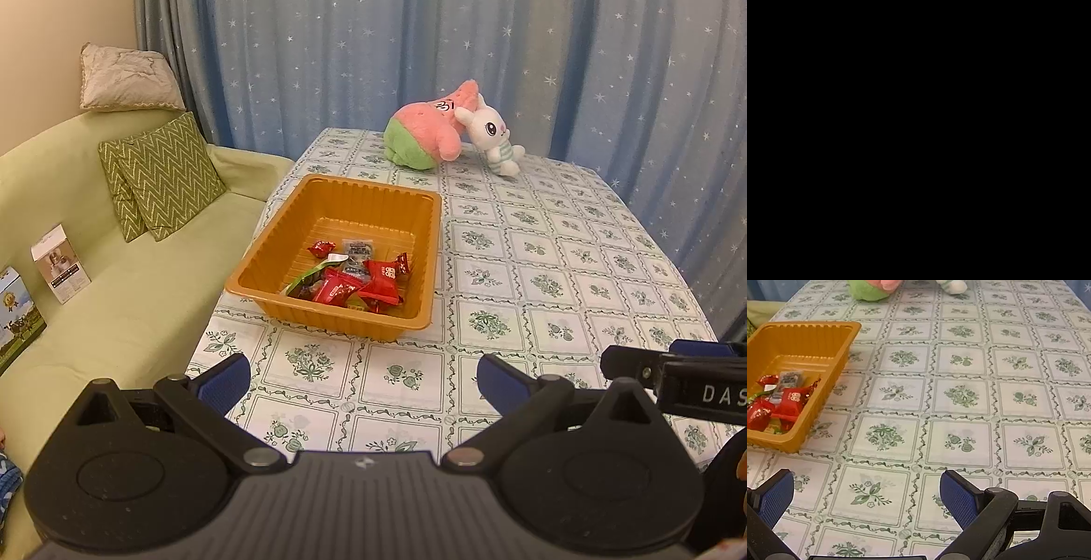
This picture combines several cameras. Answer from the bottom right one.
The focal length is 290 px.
The z-distance from the camera to the spot at pixel (932, 518) is 32.6 centimetres.
As far as I can tell, the spot at pixel (810, 341) is 52.1 centimetres from the camera.
Between the spot at pixel (749, 546) and the spot at pixel (918, 436), the greater distance from the camera belongs to the spot at pixel (918, 436).
Relative to the camera, the spot at pixel (1034, 450) sits at a depth of 38.1 centimetres.
